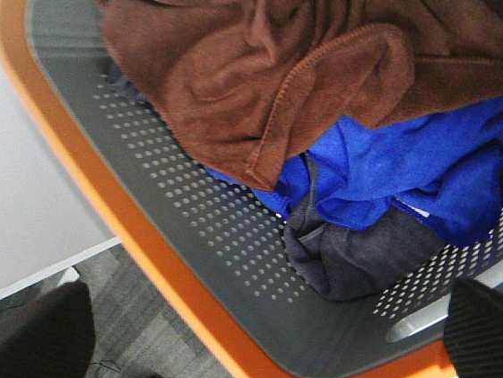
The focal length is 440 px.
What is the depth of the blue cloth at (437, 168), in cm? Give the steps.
Actual span ≈ 9.3 cm
Edges: (430, 115), (448, 241)
Span in pixels = sqrt((448 - 430)^2 + (241 - 115)^2) = 127 px
Distance from the camera = focal length * actual span / span in pixels = 440 * 9.3 / 127 = 32.2 cm
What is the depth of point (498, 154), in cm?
30.1
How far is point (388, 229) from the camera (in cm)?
33.7
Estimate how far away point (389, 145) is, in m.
0.32
